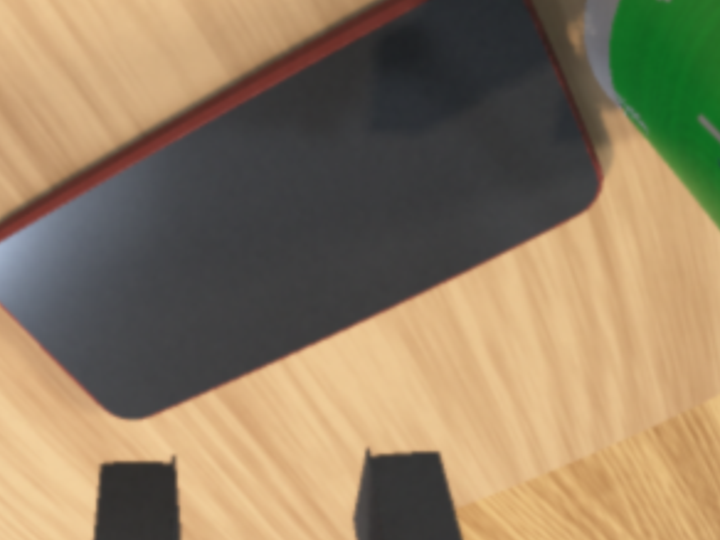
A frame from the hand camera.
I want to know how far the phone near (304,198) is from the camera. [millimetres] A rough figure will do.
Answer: 191 mm
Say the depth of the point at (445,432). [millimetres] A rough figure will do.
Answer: 258 mm
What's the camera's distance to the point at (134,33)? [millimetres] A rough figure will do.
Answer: 170 mm
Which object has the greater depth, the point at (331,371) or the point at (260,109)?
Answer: the point at (331,371)
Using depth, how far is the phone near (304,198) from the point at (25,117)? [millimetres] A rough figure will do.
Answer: 67 mm
